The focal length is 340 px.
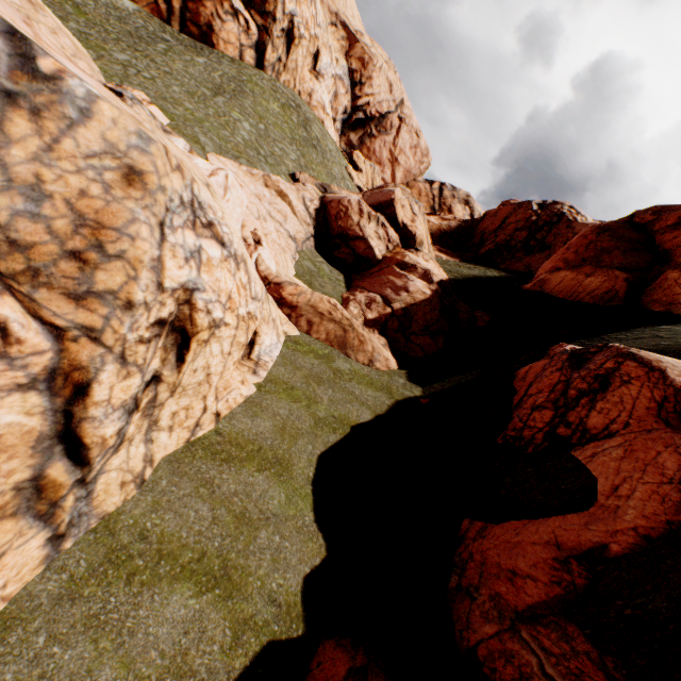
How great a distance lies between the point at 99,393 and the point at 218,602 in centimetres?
474

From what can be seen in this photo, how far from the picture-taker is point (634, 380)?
9.97 m

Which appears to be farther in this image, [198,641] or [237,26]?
[237,26]

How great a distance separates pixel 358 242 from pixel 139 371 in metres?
20.2

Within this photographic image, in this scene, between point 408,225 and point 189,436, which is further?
point 408,225

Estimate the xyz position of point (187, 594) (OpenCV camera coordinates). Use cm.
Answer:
(-299, 497, 666)

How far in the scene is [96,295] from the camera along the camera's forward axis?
5586 millimetres

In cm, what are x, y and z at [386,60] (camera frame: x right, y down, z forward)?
(845, -5116, 6212)

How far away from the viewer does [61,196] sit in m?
5.47

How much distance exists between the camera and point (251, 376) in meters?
11.9

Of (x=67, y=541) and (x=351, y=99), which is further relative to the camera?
(x=351, y=99)

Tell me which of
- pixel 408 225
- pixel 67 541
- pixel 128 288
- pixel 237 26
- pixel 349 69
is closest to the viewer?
pixel 128 288

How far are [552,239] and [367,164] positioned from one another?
101 ft

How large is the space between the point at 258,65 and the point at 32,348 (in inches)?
1845

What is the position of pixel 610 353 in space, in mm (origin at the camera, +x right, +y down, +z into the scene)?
(8770, 432, 11070)

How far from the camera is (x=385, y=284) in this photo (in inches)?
854

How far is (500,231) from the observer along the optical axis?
4322 cm

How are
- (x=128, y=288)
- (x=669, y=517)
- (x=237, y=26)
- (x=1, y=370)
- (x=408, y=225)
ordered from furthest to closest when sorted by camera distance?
1. (x=237, y=26)
2. (x=408, y=225)
3. (x=669, y=517)
4. (x=128, y=288)
5. (x=1, y=370)

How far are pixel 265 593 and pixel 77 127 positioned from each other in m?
9.51

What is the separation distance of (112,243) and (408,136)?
74.4m

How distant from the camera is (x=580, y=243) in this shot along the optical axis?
24.4 meters

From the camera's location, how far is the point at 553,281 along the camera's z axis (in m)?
24.7

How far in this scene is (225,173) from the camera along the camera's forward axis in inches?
553
